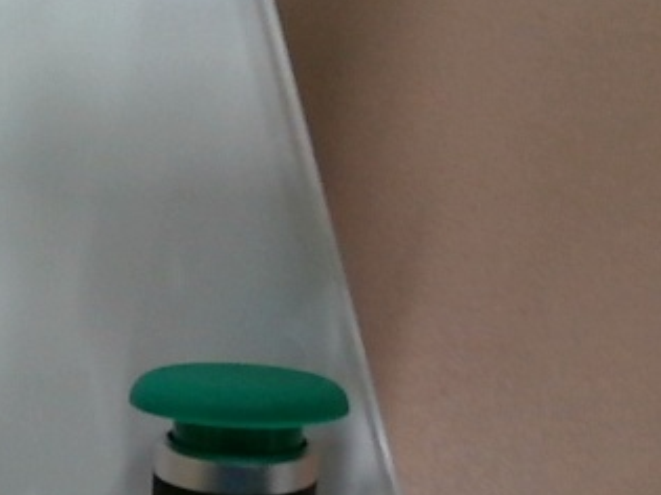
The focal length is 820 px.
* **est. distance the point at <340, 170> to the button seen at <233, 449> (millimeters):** 127
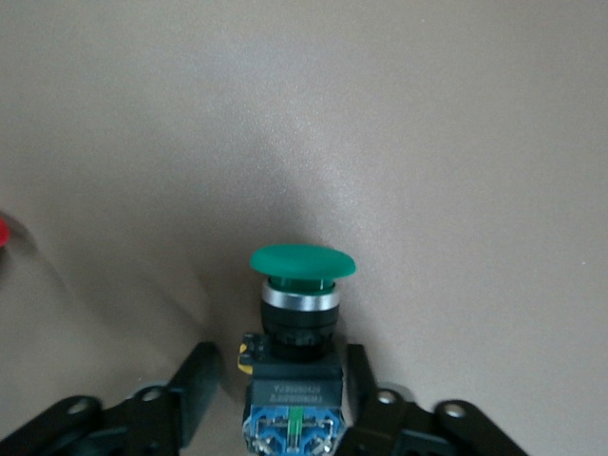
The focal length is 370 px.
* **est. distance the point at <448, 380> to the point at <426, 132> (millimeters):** 110
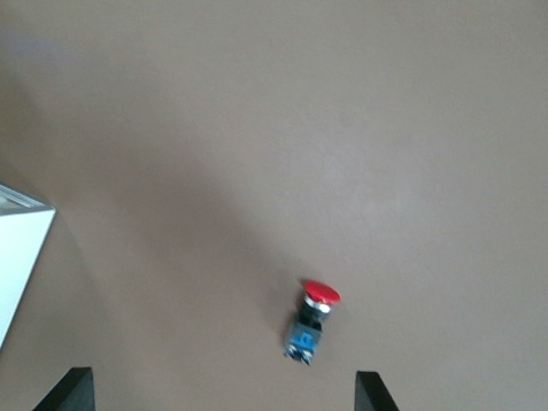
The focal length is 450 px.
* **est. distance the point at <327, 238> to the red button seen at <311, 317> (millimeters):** 85
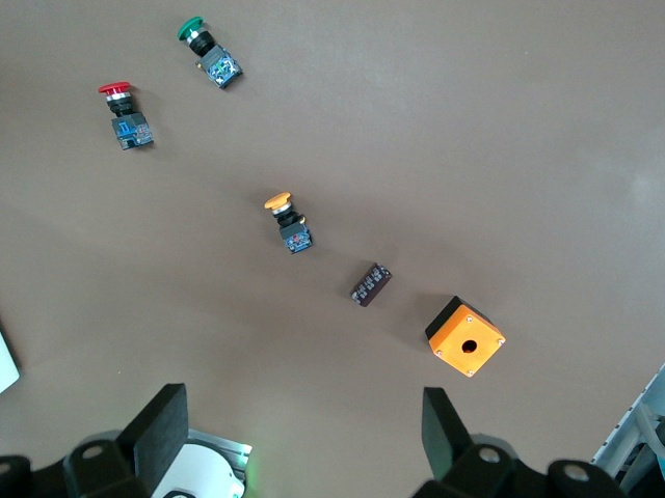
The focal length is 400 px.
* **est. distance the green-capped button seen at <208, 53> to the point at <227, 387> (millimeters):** 500
